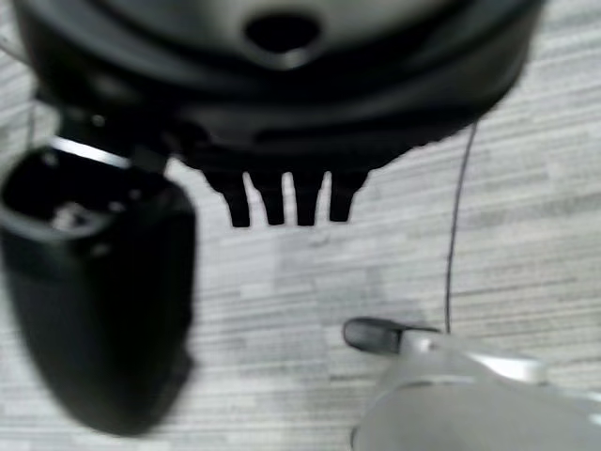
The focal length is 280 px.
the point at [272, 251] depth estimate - 661mm
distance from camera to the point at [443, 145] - 611mm
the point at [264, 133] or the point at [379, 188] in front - the point at [264, 133]
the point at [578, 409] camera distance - 155mm
